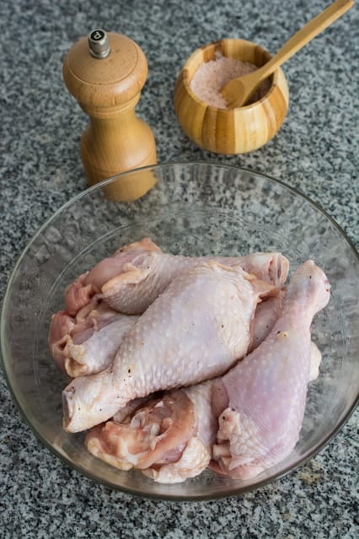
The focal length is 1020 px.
> Check the photo: how much farther is pixel [23, 216] than pixel [288, 414] in cm? Digits only.
17.6
> Work out how far the wooden pepper mill is from the camera's viewpoint. Measure in cm. Digits only.
74.3
> Distance from pixel [23, 216] to the wooden pepper mill seen at [111, 110] in cm? Digits only.
13.8
> Between pixel [357, 43] and pixel [281, 266], how far is it in cm? Digits only.
29.1
> Which of pixel [357, 43] or pixel [281, 266] is the shorter distance from the camera?
pixel [281, 266]
